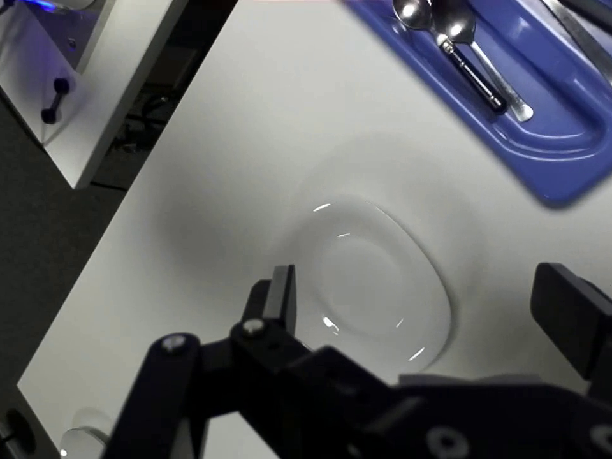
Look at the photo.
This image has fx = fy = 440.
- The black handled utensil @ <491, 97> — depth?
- Around 38.0 centimeters.
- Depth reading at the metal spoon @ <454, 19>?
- Around 38.3 centimeters.
